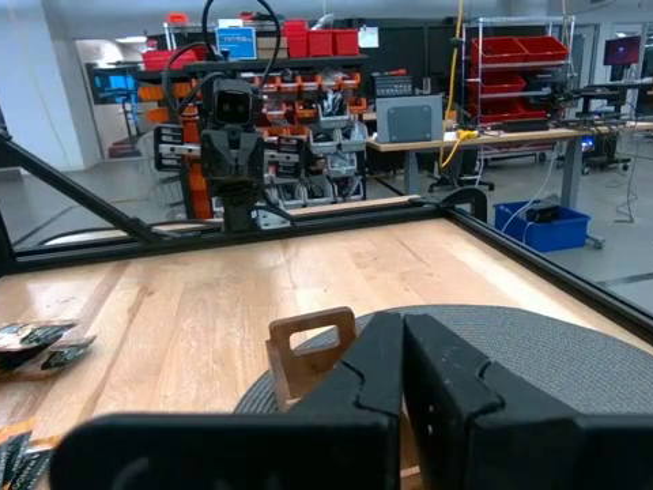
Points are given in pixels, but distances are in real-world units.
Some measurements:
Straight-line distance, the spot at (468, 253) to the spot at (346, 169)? 178.0cm
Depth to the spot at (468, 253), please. 62.3cm
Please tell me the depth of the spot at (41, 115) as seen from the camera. 418.4cm
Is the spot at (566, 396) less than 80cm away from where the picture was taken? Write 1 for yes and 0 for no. 1
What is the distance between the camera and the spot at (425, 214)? 78.6cm
